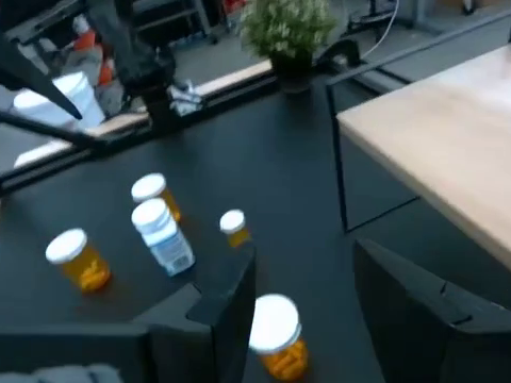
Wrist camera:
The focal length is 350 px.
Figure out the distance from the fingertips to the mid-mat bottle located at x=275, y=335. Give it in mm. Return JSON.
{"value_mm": 163}
